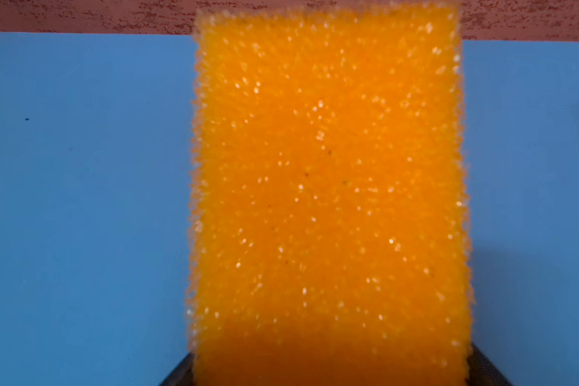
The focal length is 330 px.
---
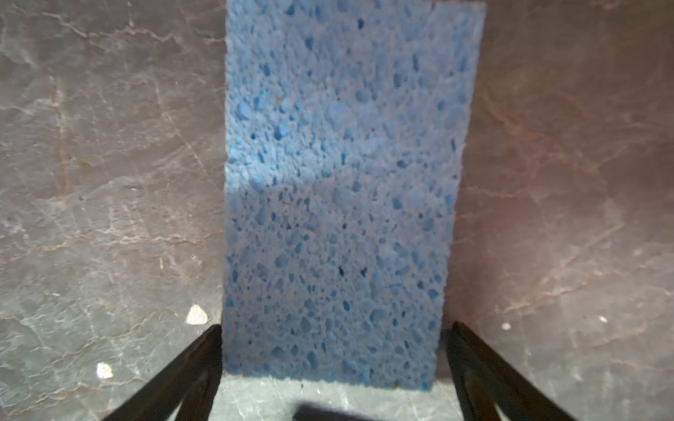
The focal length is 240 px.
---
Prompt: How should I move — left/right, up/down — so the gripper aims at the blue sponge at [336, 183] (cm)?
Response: 0.2 cm right; 5.9 cm up.

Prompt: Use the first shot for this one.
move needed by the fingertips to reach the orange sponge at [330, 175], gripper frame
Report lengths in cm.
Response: 0.1 cm right; 5.5 cm up; 0.3 cm forward.

